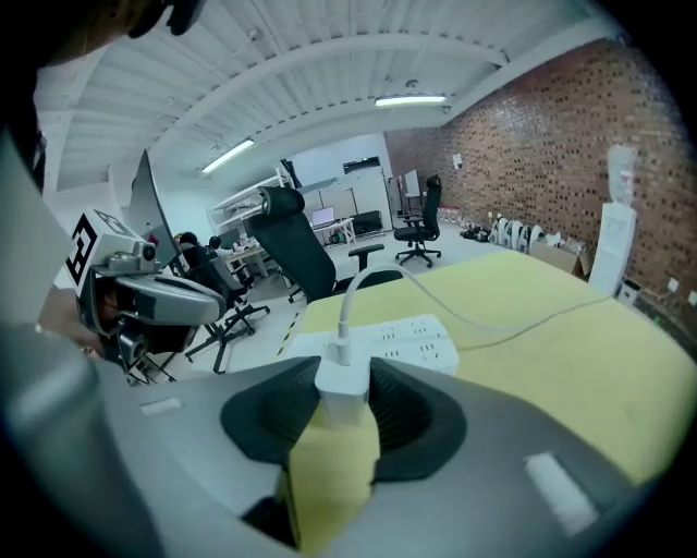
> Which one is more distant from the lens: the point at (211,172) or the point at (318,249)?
The point at (211,172)
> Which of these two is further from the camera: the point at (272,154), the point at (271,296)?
The point at (272,154)
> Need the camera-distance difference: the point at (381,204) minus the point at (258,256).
Roughly 0.86 m
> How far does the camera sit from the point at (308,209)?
Roughly 4.37 m
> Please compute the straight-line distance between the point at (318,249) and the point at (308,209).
Roughly 3.90 m
